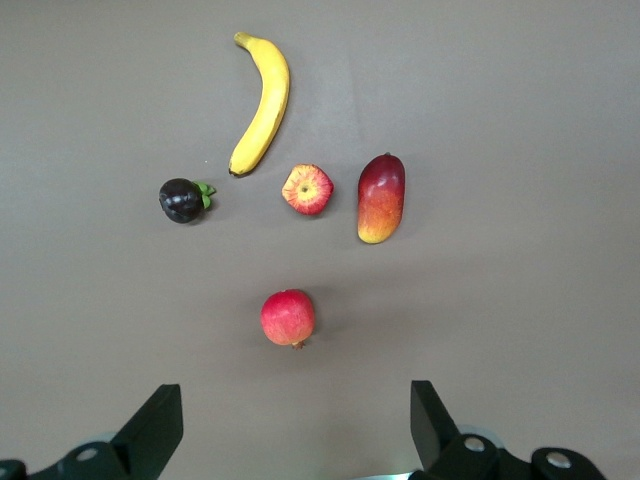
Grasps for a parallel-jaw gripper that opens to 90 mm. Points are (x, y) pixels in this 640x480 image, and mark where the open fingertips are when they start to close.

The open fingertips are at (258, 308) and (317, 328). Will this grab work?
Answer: Yes

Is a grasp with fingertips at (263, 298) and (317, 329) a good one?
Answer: Yes

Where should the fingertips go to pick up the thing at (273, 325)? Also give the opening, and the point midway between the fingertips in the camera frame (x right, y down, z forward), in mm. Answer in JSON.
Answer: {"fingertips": [[258, 308], [318, 325]], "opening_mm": 90, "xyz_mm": [-50, 104, 559]}

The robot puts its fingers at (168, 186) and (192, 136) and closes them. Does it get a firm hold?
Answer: No

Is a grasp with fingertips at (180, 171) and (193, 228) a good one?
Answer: Yes

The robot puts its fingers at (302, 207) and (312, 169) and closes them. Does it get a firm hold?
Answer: No

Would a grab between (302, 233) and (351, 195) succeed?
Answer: No

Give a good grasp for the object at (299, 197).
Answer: [[293, 160], [325, 216]]

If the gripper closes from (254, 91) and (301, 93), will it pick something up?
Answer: Yes

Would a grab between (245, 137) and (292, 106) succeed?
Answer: No

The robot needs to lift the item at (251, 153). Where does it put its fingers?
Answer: [[253, 107], [295, 109]]

